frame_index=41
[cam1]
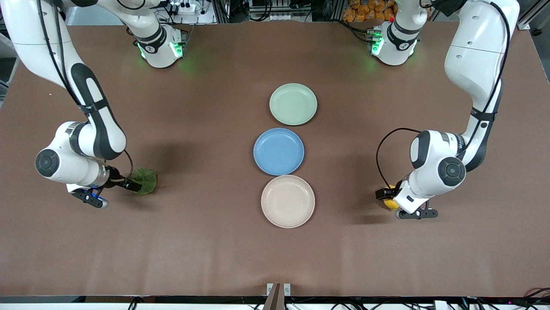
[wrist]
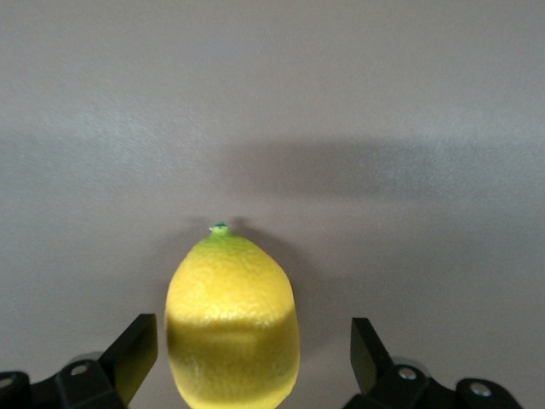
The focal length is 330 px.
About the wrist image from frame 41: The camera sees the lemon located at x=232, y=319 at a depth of 13 cm.
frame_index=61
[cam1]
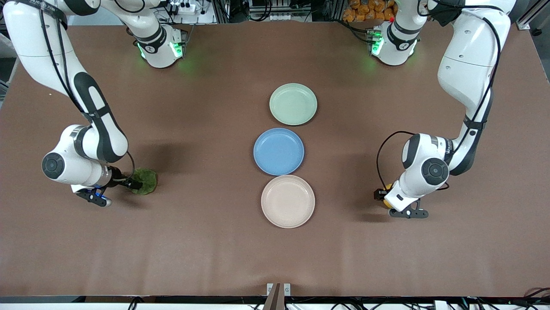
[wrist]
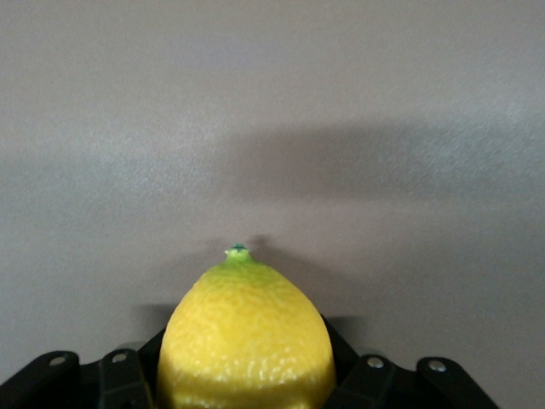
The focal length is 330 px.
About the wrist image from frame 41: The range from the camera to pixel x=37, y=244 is 18 cm.
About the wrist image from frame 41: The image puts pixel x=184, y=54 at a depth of 17 cm.
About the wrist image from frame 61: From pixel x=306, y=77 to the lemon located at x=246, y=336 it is 10 cm.
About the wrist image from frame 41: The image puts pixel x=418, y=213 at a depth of 19 cm.
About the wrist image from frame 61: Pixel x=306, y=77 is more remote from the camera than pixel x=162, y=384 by 3 cm.
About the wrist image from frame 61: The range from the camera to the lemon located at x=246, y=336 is 10 cm.
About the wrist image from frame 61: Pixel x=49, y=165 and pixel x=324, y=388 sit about 14 cm from each other.
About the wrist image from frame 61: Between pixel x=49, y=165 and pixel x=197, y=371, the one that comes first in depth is pixel x=197, y=371.
